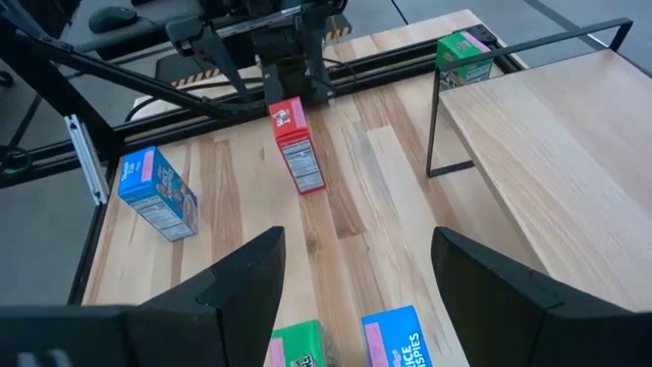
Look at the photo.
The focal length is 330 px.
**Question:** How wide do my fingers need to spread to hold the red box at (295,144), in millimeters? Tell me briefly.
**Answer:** The width across the red box at (295,144) works out to 41 mm.

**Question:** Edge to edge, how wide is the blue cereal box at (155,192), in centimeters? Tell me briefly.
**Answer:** The true width of the blue cereal box at (155,192) is 7.4 cm.

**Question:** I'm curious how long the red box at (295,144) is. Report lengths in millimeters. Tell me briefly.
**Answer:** At full length, the red box at (295,144) measures close to 135 mm.

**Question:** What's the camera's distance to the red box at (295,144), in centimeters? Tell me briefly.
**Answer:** From where the picture was taken, the red box at (295,144) is about 41.6 cm away.

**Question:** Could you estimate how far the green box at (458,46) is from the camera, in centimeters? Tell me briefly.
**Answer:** From the viewpoint of this photo, the green box at (458,46) is 45.2 cm away.

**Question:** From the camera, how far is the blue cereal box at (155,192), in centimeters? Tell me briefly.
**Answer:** Along the camera's viewing axis, the blue cereal box at (155,192) is 40.2 cm out.

